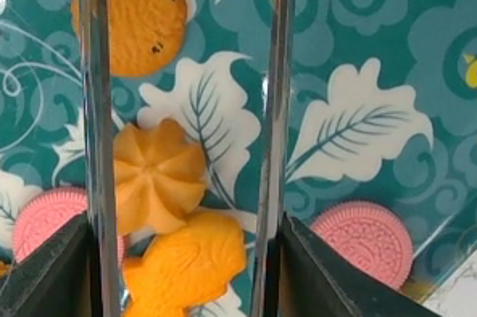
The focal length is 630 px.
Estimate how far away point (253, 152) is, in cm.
24.1
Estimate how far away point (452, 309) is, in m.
0.264
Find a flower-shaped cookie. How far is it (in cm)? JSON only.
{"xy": [158, 174], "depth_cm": 22.4}
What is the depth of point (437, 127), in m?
0.239
